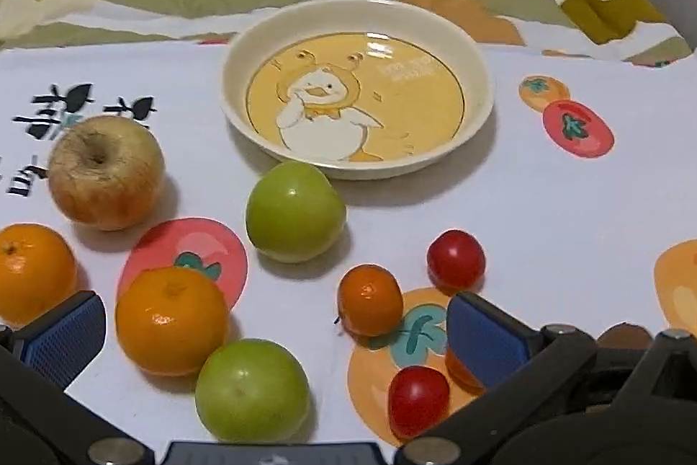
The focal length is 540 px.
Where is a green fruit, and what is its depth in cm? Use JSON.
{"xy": [251, 390], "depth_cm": 21.4}
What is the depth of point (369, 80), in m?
0.404
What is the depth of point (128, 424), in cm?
24.6
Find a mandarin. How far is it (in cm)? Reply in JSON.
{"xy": [171, 319], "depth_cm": 24.3}
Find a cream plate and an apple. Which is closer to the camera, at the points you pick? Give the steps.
Cream plate: at (476, 63), depth ≈ 37.2 cm
Apple: at (105, 173), depth ≈ 29.5 cm
Comparison: 29.5 < 37.2
Closer to the camera: apple
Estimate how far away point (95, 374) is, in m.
0.267
